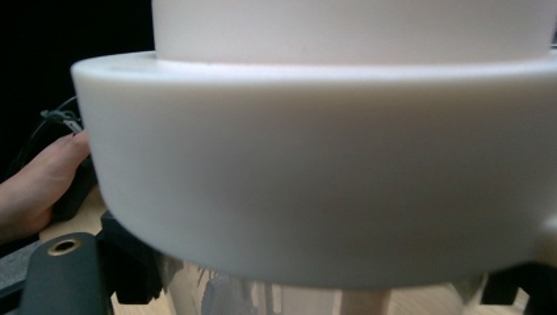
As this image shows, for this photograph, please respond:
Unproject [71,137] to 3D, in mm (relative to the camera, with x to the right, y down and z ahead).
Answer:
(-215, -21, 296)

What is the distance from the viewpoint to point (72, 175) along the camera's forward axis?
299mm

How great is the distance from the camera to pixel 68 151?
28.8 cm

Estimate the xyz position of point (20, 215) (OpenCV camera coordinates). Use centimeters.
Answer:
(-24.9, 5.7, 27.5)

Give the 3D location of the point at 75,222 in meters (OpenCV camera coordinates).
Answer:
(-0.225, 0.073, 0.315)

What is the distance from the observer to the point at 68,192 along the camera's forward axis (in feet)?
1.020

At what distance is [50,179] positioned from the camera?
282mm

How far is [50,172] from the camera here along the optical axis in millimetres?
282

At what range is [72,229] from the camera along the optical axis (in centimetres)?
30.8

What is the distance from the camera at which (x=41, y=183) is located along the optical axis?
0.915 feet

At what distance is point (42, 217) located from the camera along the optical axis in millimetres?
294

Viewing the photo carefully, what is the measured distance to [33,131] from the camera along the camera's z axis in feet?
1.093
